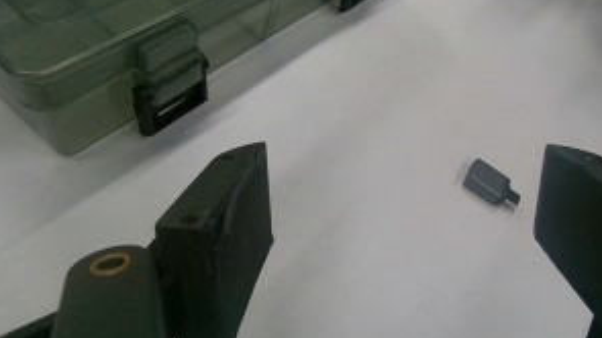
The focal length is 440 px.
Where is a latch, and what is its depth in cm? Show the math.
Pixel: (170, 90)
Edge pixels: (132, 97), (207, 59)
Apparent size = sqrt((207 - 132)**2 + (97 - 59)**2) = 84 px
Actual size ~ 2.7 cm
Distance from the camera = focal length * actual size / apparent size = 440 * 2.7 / 84 = 14.1 cm
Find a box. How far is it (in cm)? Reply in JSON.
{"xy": [90, 13], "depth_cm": 12.7}
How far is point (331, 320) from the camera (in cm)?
15.3
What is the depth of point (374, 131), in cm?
20.0
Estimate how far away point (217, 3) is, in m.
0.149
